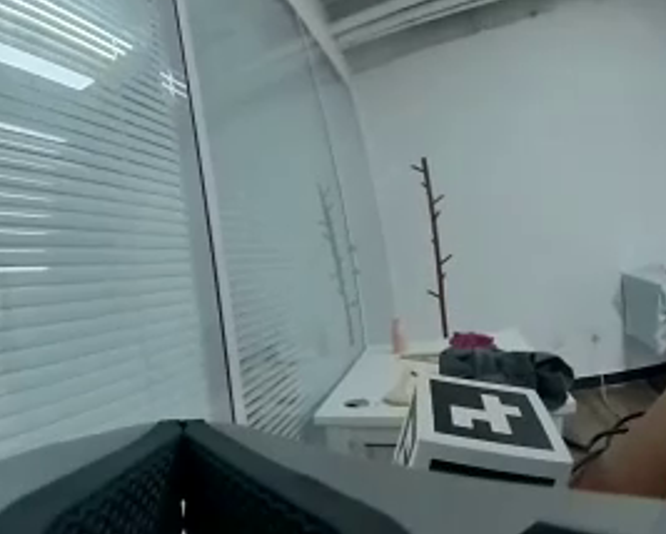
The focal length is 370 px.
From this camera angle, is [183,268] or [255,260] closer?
[183,268]

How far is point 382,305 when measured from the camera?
7.319ft

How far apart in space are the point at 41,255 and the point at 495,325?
279.9 centimetres

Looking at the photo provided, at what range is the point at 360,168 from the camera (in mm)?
2297

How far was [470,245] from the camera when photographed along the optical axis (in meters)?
2.703

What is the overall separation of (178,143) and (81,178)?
0.244 m

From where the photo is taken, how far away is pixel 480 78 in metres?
2.685

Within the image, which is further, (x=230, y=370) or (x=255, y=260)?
(x=255, y=260)

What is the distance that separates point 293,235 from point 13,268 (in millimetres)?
786

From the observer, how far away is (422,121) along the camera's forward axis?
2.730 metres

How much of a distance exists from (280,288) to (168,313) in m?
0.402

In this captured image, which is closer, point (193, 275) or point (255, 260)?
point (193, 275)

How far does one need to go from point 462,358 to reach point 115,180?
986mm

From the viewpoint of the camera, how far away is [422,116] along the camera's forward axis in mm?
2733

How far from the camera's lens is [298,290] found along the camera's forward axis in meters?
1.021

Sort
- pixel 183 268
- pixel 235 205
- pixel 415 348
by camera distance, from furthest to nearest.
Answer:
pixel 415 348, pixel 235 205, pixel 183 268

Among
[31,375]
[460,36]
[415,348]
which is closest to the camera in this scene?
[31,375]

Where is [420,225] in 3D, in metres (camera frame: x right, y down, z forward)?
(0.602, -0.275, 2.721)

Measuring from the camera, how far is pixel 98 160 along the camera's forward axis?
423 millimetres

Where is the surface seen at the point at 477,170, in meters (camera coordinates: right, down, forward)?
(1.019, -0.635, 2.690)

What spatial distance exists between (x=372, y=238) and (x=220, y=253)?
164.9 cm

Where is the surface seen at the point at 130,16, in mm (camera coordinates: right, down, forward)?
(-321, -451, 512)

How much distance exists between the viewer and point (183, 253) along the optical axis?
0.581 m
